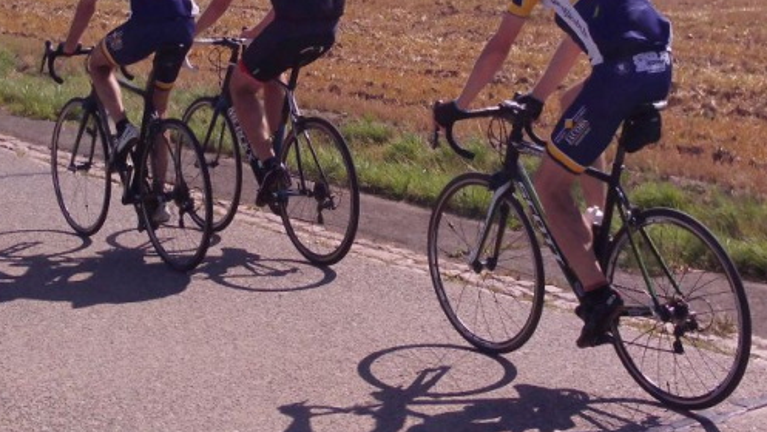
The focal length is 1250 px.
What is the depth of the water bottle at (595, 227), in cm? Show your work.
Endpoints: (599, 206), (596, 256)
True span ≈ 21.0 cm
Span in the image = √((599 − 596)² + (256 − 206)²) = 50 px
Depth = focal length × true span / span in the image = 1250 × 21.0 / 50 = 525.0 cm
